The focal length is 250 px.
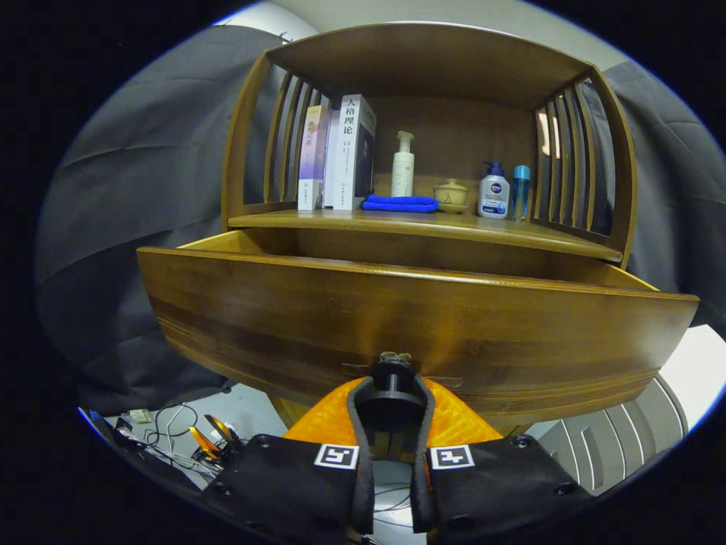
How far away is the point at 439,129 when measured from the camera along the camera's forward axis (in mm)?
508

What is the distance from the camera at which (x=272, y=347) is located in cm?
18.3

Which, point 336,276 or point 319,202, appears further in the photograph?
point 319,202

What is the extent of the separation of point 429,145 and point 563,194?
1.137 ft

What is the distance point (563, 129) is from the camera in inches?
11.24

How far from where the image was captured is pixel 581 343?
12.4cm

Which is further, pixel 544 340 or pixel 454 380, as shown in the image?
pixel 454 380

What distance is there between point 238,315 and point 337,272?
0.328ft

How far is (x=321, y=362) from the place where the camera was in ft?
0.576

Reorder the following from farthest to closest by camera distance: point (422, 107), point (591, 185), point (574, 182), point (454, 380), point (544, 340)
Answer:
point (422, 107) > point (574, 182) > point (591, 185) > point (454, 380) > point (544, 340)

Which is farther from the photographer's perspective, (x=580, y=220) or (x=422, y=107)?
(x=422, y=107)

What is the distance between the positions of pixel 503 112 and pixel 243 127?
0.608m

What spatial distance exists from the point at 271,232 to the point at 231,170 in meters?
0.135

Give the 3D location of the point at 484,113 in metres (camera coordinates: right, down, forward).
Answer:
(0.291, -0.482, 0.456)

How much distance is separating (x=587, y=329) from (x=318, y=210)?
0.409 m

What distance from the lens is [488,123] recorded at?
1.517 feet

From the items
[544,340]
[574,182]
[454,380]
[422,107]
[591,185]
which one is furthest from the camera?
[422,107]

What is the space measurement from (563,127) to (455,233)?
414 mm

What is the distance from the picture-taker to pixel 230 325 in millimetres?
187

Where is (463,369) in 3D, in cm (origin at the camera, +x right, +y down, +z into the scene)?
(6.9, 7.8, 15.2)

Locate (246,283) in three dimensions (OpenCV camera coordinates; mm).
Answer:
(-85, 8, 166)

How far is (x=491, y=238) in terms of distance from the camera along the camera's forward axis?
0.805 ft

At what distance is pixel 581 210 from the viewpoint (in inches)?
11.33
